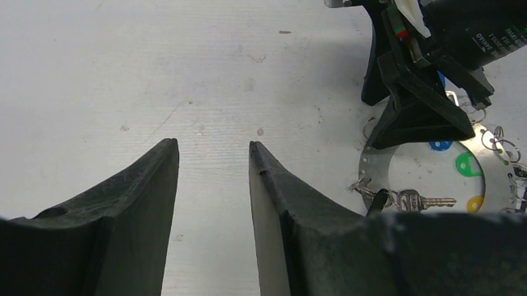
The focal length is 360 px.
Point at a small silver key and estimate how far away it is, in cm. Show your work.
Pixel: (413, 202)
Edges: (398, 200), (456, 200)
Size in the image = 456 - 398 = 58 px
True size ≈ 5.3 cm
Distance from the camera = focal length × true size / size in the image = 360 × 5.3 / 58 = 32.9 cm
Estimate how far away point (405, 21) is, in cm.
22.6
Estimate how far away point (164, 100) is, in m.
0.36
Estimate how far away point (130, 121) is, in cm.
36.1
